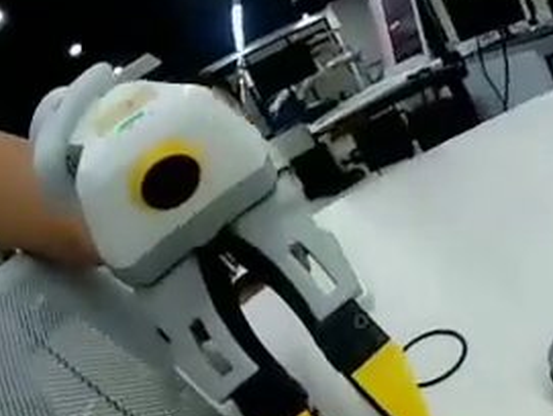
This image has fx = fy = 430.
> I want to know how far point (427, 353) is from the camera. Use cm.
21.2
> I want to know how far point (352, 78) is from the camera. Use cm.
441.6
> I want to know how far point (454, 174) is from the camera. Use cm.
45.9
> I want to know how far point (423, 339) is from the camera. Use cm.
22.5
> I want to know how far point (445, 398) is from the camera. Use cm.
17.4
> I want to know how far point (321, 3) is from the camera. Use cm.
519.1
